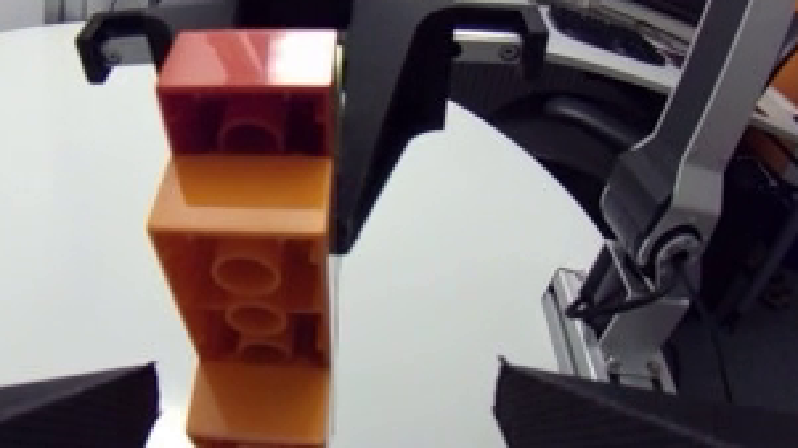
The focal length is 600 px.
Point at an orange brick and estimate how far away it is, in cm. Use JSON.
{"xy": [258, 401], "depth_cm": 13.1}
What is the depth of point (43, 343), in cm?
37.8
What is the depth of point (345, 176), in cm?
14.4
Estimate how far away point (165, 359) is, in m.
0.39
